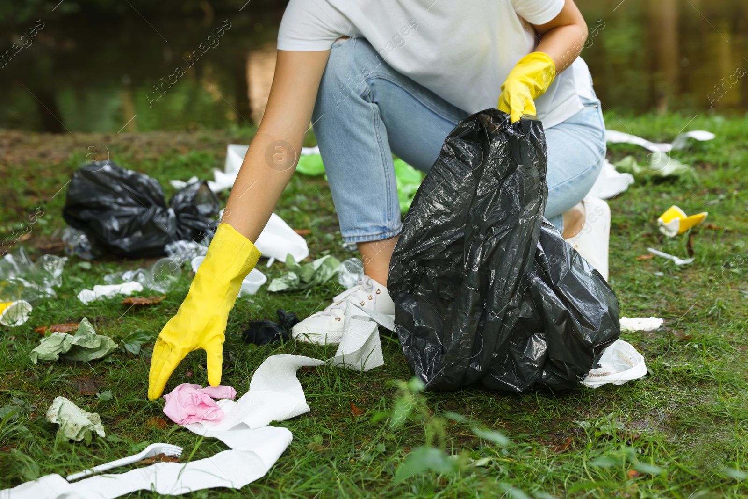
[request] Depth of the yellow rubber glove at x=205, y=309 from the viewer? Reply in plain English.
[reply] As far as I can tell, the yellow rubber glove at x=205, y=309 is 141 centimeters from the camera.
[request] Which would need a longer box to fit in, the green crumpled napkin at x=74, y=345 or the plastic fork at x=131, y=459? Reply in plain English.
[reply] Regardless of how they appear in the image, the bigger of the green crumpled napkin at x=74, y=345 and the plastic fork at x=131, y=459 is the plastic fork.
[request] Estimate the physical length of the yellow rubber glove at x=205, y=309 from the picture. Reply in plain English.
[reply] Taking its longest dimension, the yellow rubber glove at x=205, y=309 measures about 28 centimeters.
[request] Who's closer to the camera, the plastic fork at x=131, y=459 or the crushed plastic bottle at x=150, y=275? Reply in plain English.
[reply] Between the plastic fork at x=131, y=459 and the crushed plastic bottle at x=150, y=275, the one that comes first in depth is the plastic fork.
